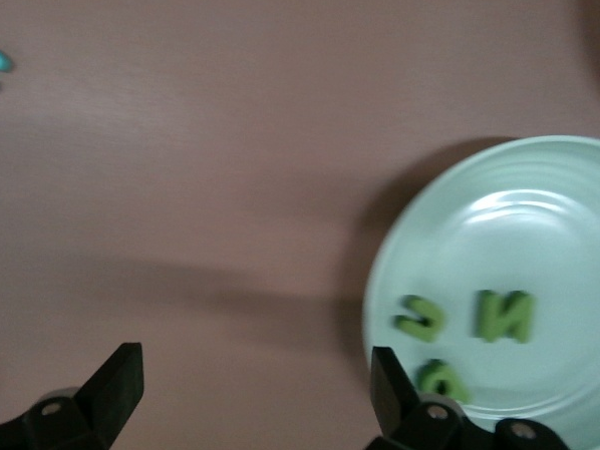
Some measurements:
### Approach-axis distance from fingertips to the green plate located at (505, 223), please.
0.073 m

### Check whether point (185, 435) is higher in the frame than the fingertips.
No

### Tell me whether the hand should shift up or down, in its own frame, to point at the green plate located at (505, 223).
Up

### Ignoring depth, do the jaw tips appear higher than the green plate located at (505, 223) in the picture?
No

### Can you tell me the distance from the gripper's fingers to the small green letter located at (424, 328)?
0.121 m

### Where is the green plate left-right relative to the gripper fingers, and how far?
Right 0.144 m

